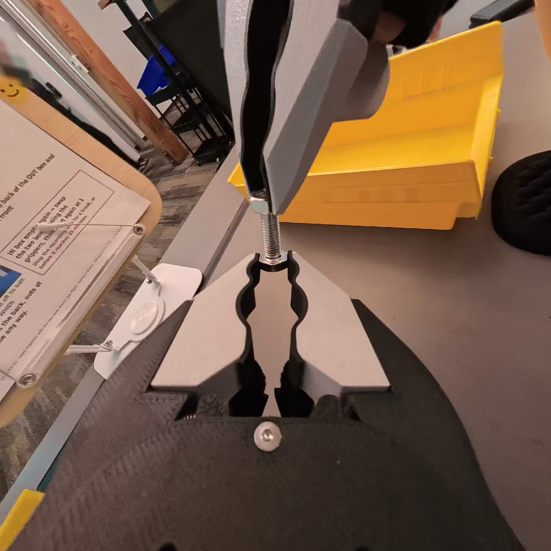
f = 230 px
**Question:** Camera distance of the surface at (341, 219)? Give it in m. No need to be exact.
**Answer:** 0.32

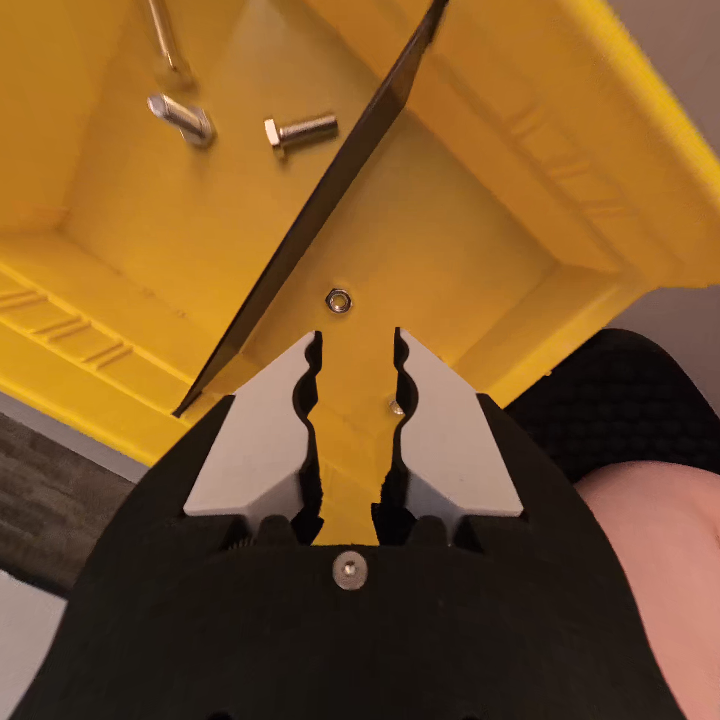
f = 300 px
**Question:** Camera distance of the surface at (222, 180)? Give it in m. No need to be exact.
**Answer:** 0.18

